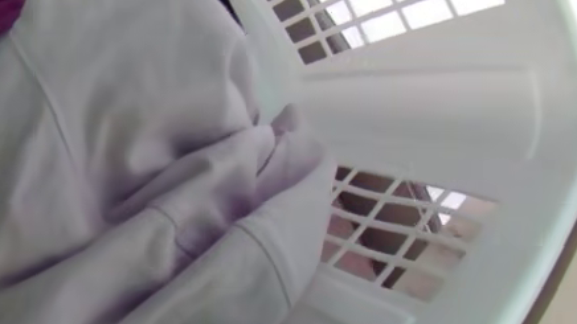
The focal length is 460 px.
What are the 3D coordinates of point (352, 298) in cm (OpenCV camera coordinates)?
(3.6, 6.8, 22.9)

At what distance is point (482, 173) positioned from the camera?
0.860ft

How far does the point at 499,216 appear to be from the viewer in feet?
0.752

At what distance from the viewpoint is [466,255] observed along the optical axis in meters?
0.217

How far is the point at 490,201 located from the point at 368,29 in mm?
155

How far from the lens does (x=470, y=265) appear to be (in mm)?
210

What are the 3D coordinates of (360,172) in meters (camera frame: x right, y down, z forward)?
(0.052, 0.006, 0.322)

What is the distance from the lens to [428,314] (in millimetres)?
198

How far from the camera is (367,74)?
0.351m

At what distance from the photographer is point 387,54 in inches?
12.97

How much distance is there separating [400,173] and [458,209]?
62 millimetres

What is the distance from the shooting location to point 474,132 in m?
0.285

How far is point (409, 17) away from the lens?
11.88 inches

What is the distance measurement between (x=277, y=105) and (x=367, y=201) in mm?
140

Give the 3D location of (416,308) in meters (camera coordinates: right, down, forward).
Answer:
(0.064, 0.065, 0.204)

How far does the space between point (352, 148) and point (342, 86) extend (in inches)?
2.21

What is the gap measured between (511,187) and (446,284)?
7.8 centimetres
